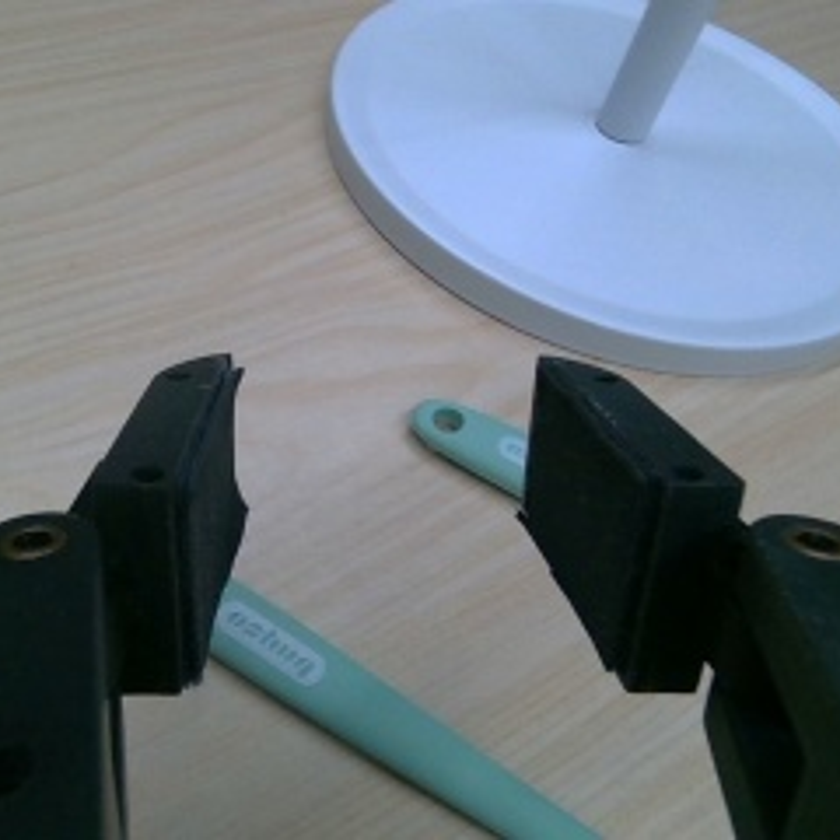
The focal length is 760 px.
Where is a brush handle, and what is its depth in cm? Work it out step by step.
Pixel: (365, 684)
Endpoints: (379, 761), (415, 709)
Span in pixels = √((415 - 379)² + (761 - 709)²) = 63 px
Physical span ≈ 1.2 cm
Depth = focal length × physical span / span in pixels = 760 × 1.2 / 63 = 14.5 cm
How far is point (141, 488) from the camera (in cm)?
7.7
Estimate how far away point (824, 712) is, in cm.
5.7
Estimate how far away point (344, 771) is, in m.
0.147
